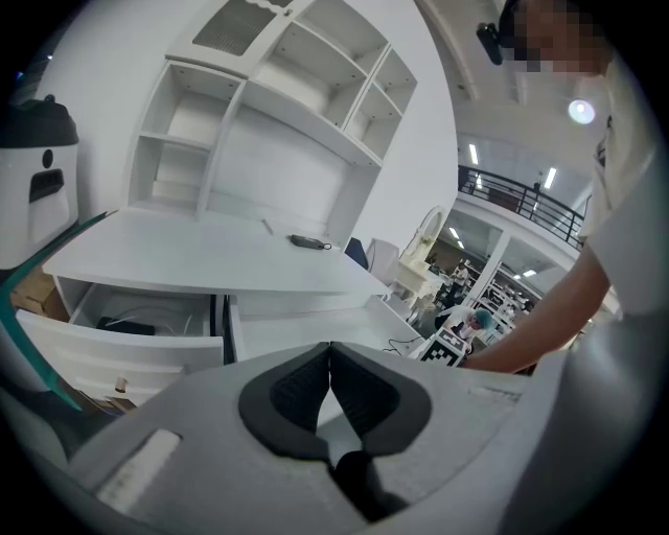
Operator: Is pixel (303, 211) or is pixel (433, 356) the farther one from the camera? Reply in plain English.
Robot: That would be pixel (303, 211).
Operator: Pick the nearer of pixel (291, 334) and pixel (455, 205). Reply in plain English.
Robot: The closer one is pixel (291, 334).
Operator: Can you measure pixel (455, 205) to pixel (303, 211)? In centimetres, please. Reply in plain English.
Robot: ~474.6cm
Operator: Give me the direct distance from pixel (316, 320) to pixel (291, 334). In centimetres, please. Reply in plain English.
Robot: It comes to 11.2cm.
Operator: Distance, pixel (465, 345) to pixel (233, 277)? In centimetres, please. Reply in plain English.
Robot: Best guess: 49.6cm.
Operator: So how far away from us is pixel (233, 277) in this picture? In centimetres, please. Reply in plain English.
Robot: The depth is 30.1cm.
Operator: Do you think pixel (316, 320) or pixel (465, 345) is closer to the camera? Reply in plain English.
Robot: Pixel (465, 345) is closer.
